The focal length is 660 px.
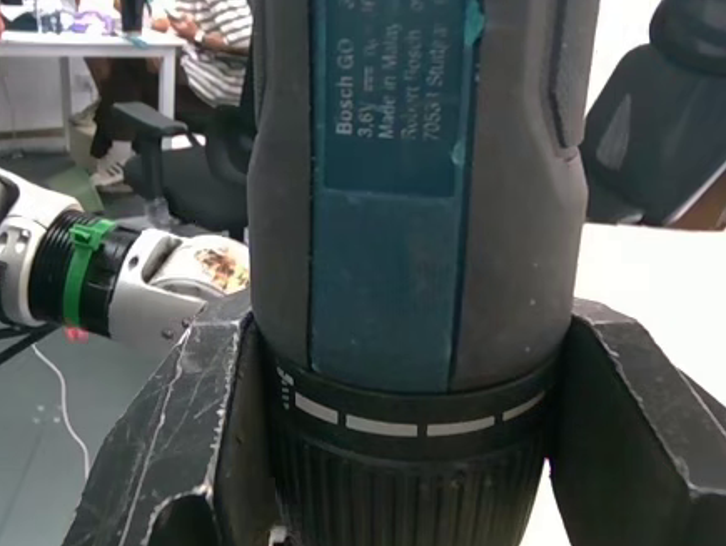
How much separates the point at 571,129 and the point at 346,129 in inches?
0.89

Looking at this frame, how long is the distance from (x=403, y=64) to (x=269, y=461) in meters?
0.052

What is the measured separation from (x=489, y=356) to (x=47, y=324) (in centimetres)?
30.4

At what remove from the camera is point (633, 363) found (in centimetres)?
7.0

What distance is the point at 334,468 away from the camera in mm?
77

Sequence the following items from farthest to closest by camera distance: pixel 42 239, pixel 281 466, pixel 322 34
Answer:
pixel 42 239, pixel 281 466, pixel 322 34

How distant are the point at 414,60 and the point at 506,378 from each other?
35 mm

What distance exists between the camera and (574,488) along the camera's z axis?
8.1cm

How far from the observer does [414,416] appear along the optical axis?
0.072 meters

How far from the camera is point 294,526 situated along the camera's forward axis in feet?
0.294

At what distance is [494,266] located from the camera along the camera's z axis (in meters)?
0.066

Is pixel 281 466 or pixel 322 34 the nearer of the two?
pixel 322 34

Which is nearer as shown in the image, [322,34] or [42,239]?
[322,34]

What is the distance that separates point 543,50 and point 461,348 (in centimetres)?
3.0

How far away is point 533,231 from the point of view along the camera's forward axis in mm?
66

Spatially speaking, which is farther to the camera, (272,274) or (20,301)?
(20,301)

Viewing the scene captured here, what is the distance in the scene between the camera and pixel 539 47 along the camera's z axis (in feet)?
0.197

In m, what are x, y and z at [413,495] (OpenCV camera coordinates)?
(0.006, 0.025, 0.077)

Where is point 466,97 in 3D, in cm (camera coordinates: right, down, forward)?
(1.0, -1.6, 6.0)

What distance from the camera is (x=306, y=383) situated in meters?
0.074

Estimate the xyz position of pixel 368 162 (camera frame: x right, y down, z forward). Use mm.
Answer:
(1, -11, 63)

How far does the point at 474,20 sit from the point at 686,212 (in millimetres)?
1196

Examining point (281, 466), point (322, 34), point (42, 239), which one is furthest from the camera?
point (42, 239)
